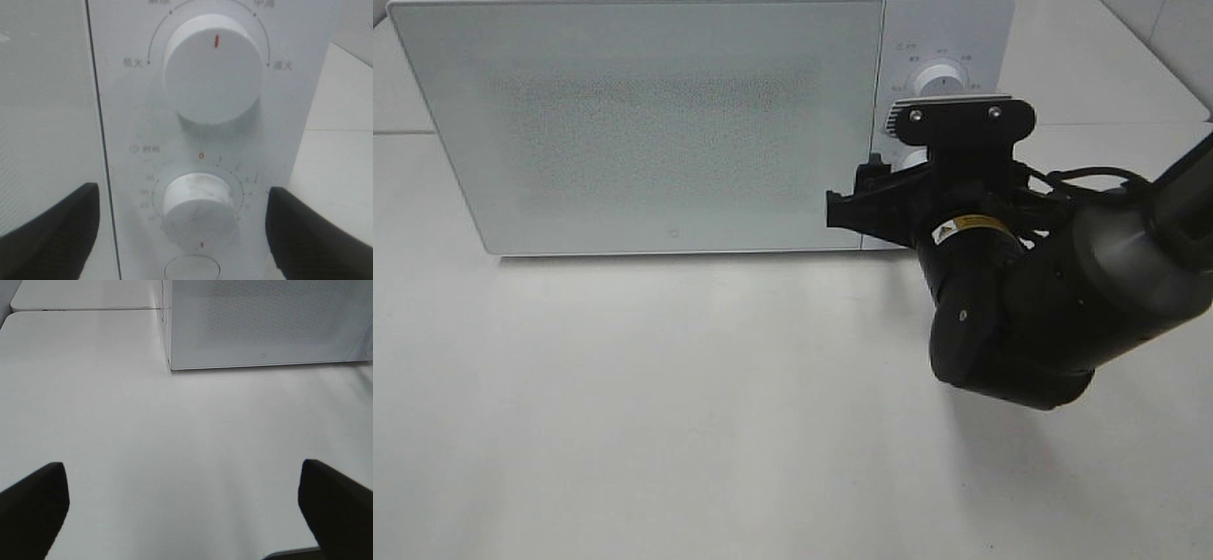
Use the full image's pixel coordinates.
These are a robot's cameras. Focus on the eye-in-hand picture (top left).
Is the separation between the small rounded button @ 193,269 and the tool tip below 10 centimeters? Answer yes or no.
yes
